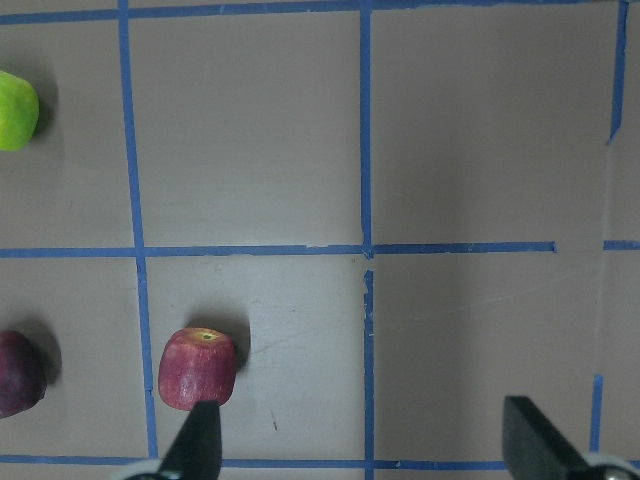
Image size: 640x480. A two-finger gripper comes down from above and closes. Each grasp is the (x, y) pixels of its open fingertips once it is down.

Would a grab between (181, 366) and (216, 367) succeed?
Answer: No

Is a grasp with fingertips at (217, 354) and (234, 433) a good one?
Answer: No

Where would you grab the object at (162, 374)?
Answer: [[154, 365], [244, 368]]

